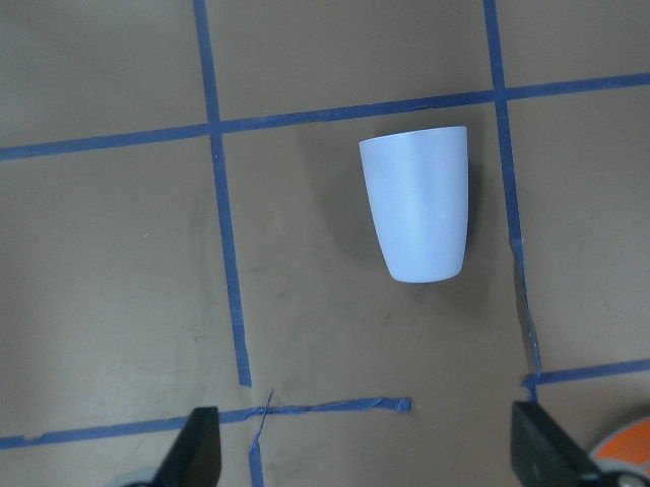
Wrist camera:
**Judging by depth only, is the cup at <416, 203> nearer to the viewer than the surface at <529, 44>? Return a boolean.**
true

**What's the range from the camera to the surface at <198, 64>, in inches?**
approximately 15.0 inches

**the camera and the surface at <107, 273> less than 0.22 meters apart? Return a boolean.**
false

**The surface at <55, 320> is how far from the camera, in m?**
approximately 0.388 meters

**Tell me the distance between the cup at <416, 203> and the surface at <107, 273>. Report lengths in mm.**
approximately 256 millimeters

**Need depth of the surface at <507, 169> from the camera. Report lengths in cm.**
approximately 38.8 centimeters

